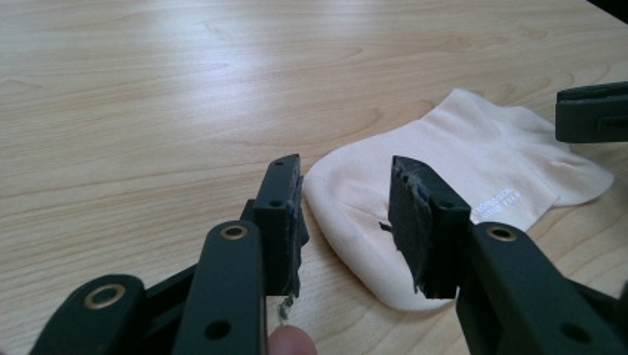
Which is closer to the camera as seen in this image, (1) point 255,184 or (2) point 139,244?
(2) point 139,244

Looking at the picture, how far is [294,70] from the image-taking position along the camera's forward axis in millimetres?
200

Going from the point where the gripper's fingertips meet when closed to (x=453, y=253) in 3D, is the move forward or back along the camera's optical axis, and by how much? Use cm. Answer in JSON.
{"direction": "back", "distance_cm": 3.8}

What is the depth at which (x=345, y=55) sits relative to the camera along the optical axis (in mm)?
223

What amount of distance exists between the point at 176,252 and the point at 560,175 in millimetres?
213

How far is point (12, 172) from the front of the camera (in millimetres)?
124

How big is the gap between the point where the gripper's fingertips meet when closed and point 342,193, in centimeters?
2.5

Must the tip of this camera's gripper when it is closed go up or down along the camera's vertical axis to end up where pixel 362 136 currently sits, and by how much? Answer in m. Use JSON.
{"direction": "up", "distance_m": 0.030}

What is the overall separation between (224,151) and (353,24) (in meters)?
0.166

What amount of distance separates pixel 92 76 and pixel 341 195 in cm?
14.1

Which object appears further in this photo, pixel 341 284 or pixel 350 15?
pixel 350 15

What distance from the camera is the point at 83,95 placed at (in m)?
0.154

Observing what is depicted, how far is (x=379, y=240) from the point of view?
0.120m

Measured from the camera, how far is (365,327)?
0.380ft

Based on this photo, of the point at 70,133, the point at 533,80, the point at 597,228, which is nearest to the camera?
the point at 70,133

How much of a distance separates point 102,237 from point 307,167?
0.087 metres

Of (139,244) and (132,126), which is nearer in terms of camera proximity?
(139,244)

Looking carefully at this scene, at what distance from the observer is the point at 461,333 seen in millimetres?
121

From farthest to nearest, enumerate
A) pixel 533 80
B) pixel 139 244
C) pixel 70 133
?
pixel 533 80 → pixel 70 133 → pixel 139 244

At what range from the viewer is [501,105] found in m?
0.225

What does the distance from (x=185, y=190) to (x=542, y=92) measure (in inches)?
10.57

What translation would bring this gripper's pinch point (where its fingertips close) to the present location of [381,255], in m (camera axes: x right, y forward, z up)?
(0.016, 0.009, -0.022)

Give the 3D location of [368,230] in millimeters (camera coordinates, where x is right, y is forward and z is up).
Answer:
(21, 123, -20)

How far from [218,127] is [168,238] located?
6.2 cm

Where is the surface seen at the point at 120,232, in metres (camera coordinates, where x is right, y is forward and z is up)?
(-0.072, 0.118, -0.020)

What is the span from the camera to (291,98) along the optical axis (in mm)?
184

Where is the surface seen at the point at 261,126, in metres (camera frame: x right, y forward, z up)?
(-0.027, 0.166, 0.026)
